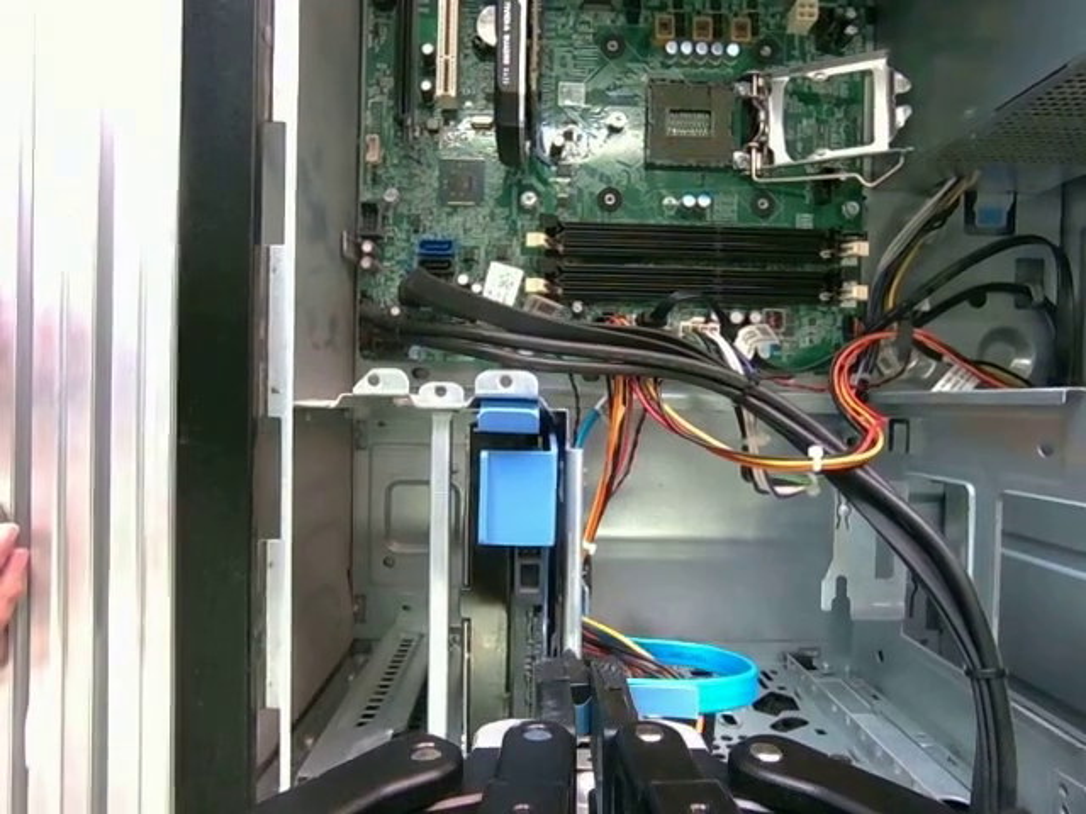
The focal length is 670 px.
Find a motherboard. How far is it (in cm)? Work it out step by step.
Pixel: (555, 165)
Edges: (359, 167), (861, 185)
Size in the image = sqrt((861 - 359)**2 + (185 - 167)**2) = 502 px
Real size ~ 24.3 cm
Depth = focal length * real size / size in the image = 670 * 24.3 / 502 = 32.4 cm
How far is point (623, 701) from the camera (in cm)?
13.6
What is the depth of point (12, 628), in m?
0.331
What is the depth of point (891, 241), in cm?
32.5
